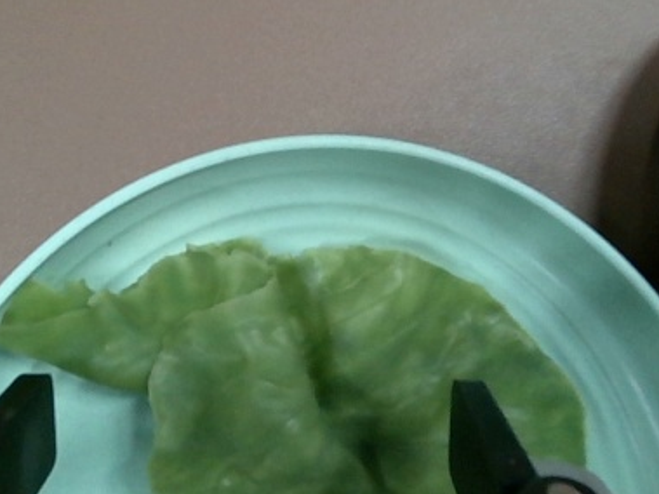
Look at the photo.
how far r the fingers from the wrinkly green lettuce leaf at (296,376)
(Unit: millimeters) I'd put it at 21 mm.
